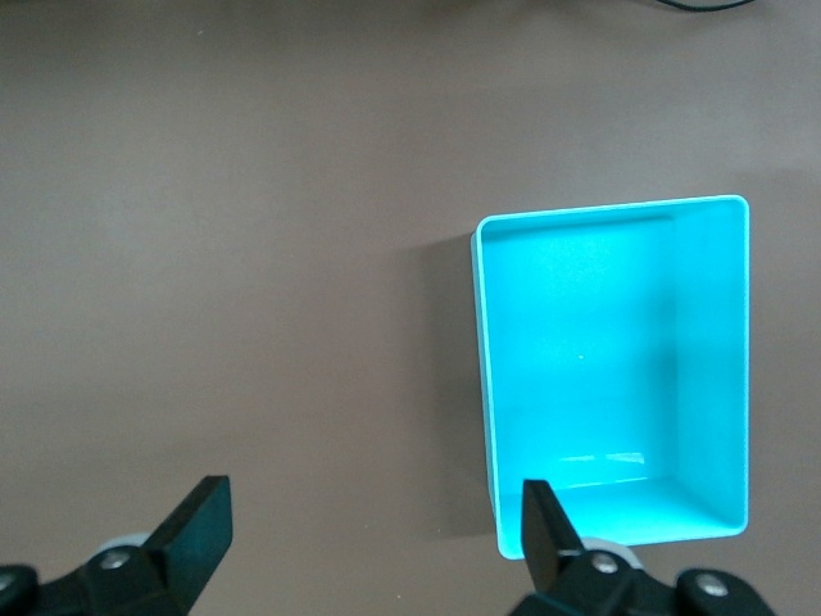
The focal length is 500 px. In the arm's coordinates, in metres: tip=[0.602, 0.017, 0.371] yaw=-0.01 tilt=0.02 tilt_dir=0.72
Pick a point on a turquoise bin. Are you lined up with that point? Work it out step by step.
Turquoise bin: pixel (613, 307)
Where the gripper would land: (394, 330)
Error right in the picture ~ 0.239 m
Error up in the picture ~ 0.022 m
Picture right, in the arm's axes = (cos(yaw), sin(yaw)) = (cos(-0.01), sin(-0.01)) = (1.000, -0.010)
Picture up, in the arm's axes = (-sin(yaw), cos(yaw)) = (0.010, 1.000)
Move = error right * picture right + error up * picture up = 0.239 * (1.000, -0.010) + 0.022 * (0.010, 1.000) = (0.239, 0.020) m
Target = tip + move = (0.602, 0.017) + (0.239, 0.020) = (0.841, 0.037) m
Distance to move = sqrt(0.239**2 + 0.020**2) = 0.240 m
Lined up (within 0.02 m)? 0.240 >= 0.02, so no
